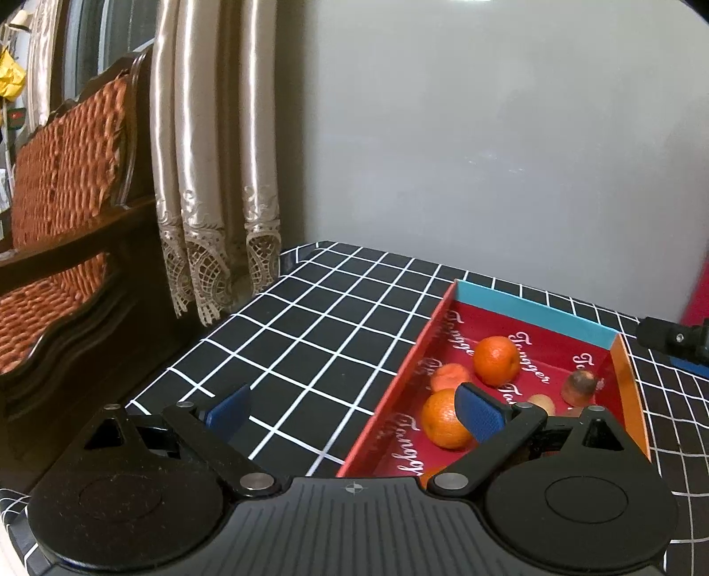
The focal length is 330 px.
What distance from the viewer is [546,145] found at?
13.71 inches

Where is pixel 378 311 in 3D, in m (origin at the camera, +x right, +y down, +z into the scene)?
(0.025, 0.006, 0.343)

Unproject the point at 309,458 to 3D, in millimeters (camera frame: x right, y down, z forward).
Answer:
(-28, 98, 195)

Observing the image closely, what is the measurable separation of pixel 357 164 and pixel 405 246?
148 mm

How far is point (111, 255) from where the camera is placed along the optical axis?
0.504 meters

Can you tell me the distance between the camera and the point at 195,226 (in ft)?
1.457

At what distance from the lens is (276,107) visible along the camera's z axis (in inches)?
18.91

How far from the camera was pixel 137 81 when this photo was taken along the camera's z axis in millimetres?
397

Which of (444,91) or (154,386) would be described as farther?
(444,91)

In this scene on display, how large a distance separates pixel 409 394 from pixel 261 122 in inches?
16.64

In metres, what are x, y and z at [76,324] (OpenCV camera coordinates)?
(-0.510, 0.035, 0.450)

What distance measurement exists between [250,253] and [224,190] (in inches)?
4.50

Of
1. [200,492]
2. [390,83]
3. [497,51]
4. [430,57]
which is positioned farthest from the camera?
[390,83]

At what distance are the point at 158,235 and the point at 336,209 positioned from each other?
33.1 cm

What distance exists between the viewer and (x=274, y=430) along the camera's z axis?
0.699ft

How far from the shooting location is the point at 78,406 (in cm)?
42.6

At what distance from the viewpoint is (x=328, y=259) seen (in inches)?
17.49

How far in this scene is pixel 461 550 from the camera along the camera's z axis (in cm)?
4.1

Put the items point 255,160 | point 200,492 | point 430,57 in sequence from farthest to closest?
point 255,160 → point 430,57 → point 200,492

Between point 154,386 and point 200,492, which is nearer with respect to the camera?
point 200,492

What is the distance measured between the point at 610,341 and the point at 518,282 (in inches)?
9.07

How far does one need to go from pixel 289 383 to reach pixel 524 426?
0.657 ft

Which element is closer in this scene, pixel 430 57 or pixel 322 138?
pixel 430 57
